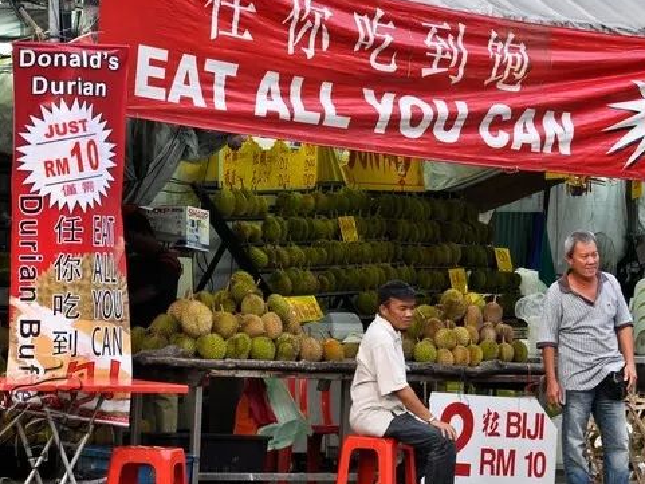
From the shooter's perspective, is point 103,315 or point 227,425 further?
point 227,425

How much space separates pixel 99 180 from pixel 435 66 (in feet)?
8.20

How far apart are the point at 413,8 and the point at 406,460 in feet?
9.13

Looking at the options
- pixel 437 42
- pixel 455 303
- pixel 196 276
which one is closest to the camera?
pixel 437 42

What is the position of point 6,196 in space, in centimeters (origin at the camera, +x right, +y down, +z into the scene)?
(-249, -36, 1390)

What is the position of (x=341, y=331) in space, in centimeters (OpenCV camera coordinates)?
(15, 69, 1358)

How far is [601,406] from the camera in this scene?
37.0ft

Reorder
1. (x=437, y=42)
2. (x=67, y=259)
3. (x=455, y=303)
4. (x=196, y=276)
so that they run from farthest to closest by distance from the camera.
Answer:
(x=196, y=276)
(x=455, y=303)
(x=437, y=42)
(x=67, y=259)

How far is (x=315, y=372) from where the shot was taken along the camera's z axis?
443 inches

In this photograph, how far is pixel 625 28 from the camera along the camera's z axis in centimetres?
1161

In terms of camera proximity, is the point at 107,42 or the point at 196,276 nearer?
the point at 107,42

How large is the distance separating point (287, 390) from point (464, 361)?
125 centimetres

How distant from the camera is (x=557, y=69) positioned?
36.1ft

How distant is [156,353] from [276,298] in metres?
1.25

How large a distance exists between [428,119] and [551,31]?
3.99ft

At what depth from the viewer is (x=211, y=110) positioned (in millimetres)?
9312

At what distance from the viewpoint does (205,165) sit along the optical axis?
571 inches

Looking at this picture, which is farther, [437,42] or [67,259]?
[437,42]

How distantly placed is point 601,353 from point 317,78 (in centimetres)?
280

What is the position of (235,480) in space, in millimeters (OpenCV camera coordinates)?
(-554, 1518, 11168)

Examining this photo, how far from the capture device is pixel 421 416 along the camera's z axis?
1065 centimetres

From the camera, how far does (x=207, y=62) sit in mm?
9325

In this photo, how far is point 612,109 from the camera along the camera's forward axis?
1128 centimetres
